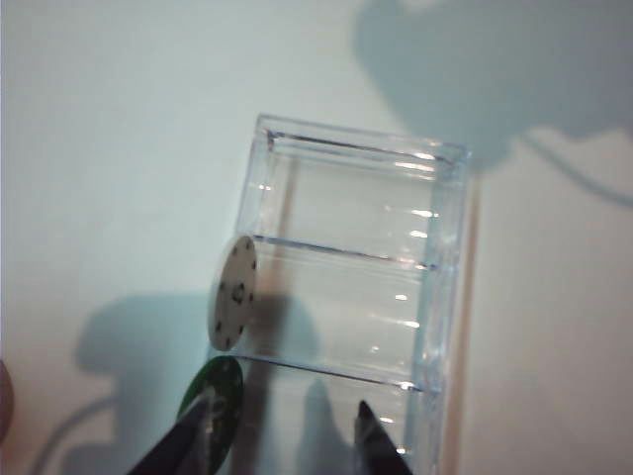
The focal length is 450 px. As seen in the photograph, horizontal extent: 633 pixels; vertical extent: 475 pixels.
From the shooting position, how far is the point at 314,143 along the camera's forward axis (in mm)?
182

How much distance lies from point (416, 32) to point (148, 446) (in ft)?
0.64

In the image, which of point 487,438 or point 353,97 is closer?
point 487,438

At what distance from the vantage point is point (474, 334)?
0.17m

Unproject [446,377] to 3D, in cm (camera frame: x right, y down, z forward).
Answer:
(4.4, 5.0, 16.2)

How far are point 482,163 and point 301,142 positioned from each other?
73mm

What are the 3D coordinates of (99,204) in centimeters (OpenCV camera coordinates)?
(-8.8, -1.4, 17.7)

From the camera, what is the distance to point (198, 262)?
0.565ft

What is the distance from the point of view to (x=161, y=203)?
17.7 cm

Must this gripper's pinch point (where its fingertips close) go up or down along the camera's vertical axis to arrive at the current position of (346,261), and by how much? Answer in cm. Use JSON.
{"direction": "up", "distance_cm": 2.9}

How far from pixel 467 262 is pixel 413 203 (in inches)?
1.20

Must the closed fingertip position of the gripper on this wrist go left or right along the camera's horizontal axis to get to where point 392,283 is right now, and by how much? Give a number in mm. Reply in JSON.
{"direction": "right", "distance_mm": 35}

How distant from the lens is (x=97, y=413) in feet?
0.53

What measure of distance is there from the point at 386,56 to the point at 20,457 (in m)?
0.21

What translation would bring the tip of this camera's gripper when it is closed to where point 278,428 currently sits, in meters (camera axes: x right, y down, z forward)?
(-0.007, 0.029, 0.063)

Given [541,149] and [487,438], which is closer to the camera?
[487,438]

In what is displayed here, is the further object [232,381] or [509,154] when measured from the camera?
[509,154]

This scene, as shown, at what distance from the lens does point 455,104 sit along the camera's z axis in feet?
0.61

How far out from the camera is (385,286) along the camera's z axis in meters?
0.17

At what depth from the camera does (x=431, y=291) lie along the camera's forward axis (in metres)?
0.17

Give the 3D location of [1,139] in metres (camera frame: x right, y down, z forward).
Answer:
(-0.132, -0.041, 0.183)

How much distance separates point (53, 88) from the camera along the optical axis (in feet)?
0.62

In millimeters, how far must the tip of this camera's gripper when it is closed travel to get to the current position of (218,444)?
61

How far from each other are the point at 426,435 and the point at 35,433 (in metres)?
0.14

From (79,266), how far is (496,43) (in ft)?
0.63
